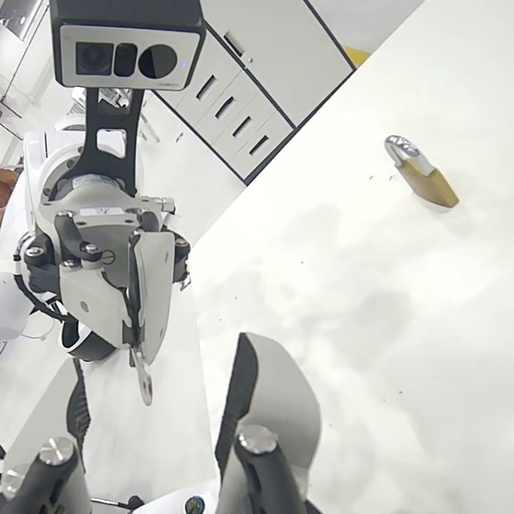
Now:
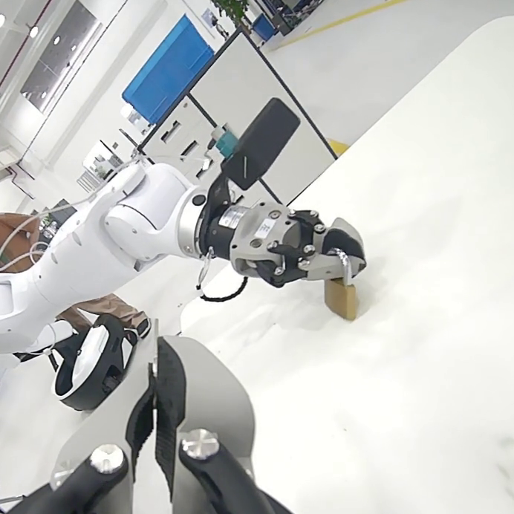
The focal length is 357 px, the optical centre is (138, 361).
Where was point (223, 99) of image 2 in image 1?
[226, 4]
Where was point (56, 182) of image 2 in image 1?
[45, 118]
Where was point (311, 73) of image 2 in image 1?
out of view
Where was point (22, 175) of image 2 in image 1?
[8, 114]
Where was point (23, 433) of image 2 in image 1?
[35, 387]
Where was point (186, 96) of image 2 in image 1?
hidden
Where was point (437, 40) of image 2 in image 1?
out of view
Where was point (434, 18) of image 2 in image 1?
out of view
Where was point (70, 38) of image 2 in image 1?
out of view
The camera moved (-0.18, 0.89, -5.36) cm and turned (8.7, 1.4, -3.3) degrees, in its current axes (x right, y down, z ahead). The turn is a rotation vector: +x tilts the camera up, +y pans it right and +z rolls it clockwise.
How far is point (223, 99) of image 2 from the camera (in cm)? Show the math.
Same point in image 1: (226, 4)
Lens distortion: too large to triangulate
Depth ≈ 188.4 cm
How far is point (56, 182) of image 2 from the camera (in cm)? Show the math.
Same point in image 1: (45, 118)
Lens distortion: too large to triangulate
Depth ≈ 614.7 cm
